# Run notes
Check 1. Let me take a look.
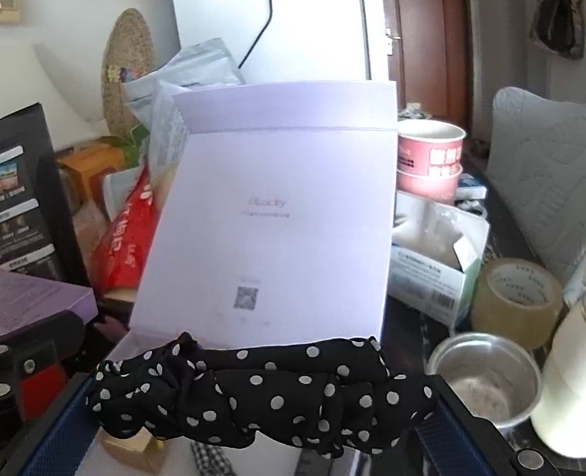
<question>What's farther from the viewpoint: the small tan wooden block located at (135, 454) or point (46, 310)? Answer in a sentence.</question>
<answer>The small tan wooden block located at (135, 454) is more distant.</answer>
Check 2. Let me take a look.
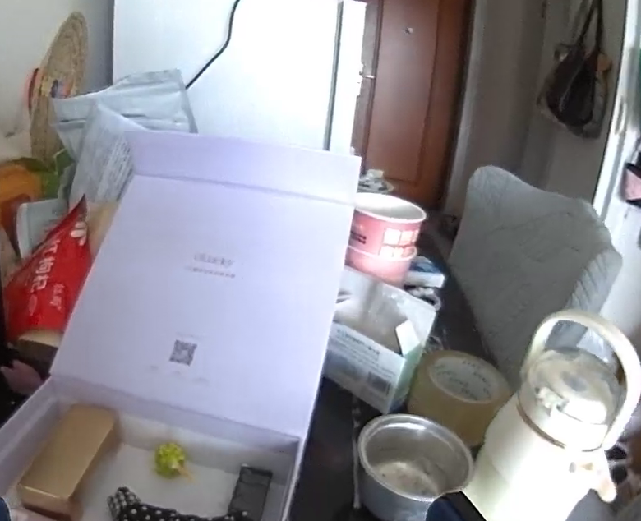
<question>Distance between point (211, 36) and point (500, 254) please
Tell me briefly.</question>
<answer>Roughly 672 mm.</answer>
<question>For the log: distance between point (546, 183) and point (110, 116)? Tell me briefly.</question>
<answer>Straight line: 2357 mm.</answer>
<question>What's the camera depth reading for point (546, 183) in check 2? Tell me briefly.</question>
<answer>2425 mm from the camera.</answer>
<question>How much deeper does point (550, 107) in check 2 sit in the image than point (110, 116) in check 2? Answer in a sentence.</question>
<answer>Point (550, 107) in check 2 is 1455 mm farther back.</answer>
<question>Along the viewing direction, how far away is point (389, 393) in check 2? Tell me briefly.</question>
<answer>489 mm, roughly.</answer>
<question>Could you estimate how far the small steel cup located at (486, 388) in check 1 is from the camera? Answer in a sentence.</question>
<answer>It's roughly 299 mm from the lens.</answer>
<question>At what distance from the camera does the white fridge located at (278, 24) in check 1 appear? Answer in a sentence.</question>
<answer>The white fridge located at (278, 24) in check 1 sits about 815 mm away.</answer>
